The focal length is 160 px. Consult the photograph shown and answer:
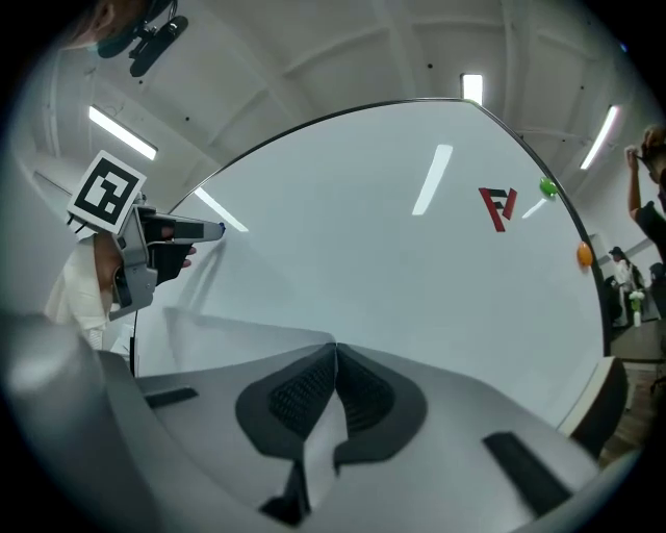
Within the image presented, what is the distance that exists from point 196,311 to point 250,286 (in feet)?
0.424

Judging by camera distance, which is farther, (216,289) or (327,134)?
(327,134)

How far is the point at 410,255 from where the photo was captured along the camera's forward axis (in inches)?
5.31

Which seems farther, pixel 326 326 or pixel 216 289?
pixel 216 289

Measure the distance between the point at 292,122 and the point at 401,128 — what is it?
259.3 cm

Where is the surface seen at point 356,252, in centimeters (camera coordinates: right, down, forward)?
(2.1, -1.2, 15.2)

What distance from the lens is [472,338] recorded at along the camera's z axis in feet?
0.314

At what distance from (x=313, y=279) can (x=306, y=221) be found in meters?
0.075

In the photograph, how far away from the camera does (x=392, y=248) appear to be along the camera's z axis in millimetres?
142

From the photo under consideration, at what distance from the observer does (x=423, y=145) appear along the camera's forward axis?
0.176m

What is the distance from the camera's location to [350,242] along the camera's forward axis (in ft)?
0.518

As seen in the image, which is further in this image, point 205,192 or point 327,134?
point 205,192

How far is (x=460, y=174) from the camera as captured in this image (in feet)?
0.475

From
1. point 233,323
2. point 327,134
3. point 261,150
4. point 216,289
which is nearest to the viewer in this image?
point 233,323

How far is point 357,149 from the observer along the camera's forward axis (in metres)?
0.210

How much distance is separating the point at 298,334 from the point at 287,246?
0.100m

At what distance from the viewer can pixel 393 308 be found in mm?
124

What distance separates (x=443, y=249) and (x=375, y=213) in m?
0.077

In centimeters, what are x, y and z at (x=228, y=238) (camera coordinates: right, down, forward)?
(-17.4, -4.3, 22.7)

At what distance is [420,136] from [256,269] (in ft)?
1.000

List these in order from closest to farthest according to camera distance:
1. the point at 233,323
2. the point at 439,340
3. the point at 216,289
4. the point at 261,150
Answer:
the point at 439,340
the point at 233,323
the point at 216,289
the point at 261,150

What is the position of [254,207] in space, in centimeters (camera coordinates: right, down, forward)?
(-13.1, -9.3, 23.1)

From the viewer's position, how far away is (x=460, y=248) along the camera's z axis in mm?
122
